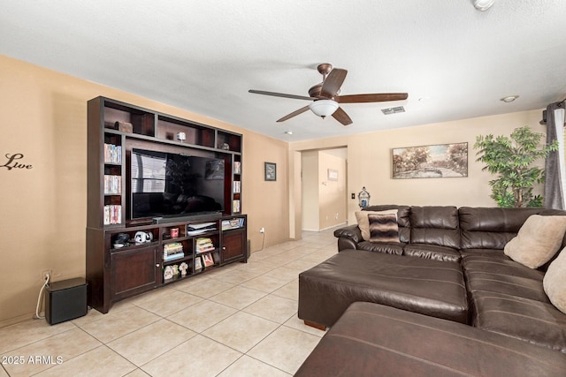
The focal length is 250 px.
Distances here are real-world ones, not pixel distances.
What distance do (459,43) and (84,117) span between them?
368 cm

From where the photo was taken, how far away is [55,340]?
196cm

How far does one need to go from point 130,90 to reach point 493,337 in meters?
3.86

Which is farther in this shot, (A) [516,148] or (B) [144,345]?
(A) [516,148]

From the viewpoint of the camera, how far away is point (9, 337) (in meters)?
2.00

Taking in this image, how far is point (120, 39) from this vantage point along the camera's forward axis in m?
1.96

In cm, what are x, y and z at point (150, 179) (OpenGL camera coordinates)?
(-159, 11, -298)

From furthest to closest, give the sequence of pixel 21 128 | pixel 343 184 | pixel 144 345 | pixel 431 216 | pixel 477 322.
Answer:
pixel 343 184 > pixel 431 216 > pixel 21 128 > pixel 144 345 > pixel 477 322

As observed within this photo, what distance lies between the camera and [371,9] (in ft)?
5.42

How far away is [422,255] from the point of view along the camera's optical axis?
285 cm

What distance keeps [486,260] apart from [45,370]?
371 cm

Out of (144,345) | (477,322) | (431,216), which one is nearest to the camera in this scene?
(477,322)

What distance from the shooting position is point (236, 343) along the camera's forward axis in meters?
1.93

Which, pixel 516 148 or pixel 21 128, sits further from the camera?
pixel 516 148

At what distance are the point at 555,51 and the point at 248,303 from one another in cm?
369

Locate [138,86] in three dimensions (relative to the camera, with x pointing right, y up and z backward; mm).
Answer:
(-1689, 1188, -2885)

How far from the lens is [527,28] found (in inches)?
73.0

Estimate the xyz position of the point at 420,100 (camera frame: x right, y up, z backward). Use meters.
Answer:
(1.84, 1.18, -3.30)

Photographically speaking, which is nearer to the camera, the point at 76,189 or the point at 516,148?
the point at 76,189

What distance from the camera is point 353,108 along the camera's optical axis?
3.58m

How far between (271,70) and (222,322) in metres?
2.44

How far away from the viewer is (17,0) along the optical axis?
1557mm

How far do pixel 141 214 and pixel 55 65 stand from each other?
5.41ft
